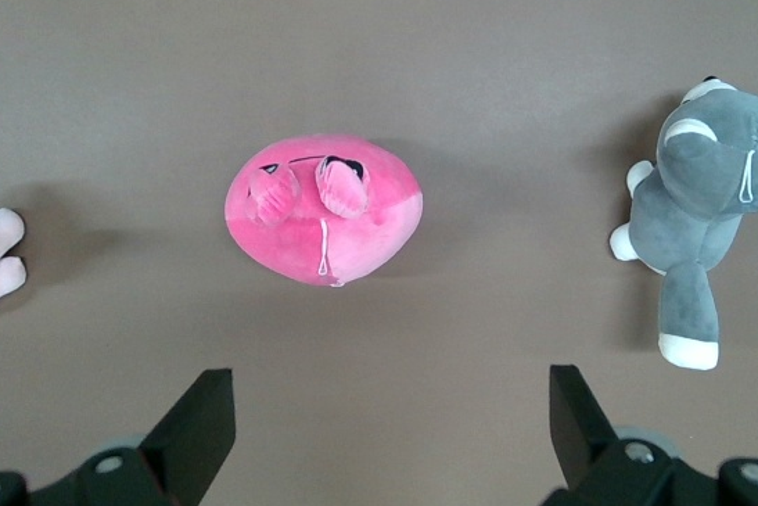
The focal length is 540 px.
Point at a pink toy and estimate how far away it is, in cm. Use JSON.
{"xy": [320, 207], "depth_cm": 45.5}
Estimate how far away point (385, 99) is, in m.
0.60
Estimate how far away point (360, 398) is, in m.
0.62
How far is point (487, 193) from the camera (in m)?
0.60
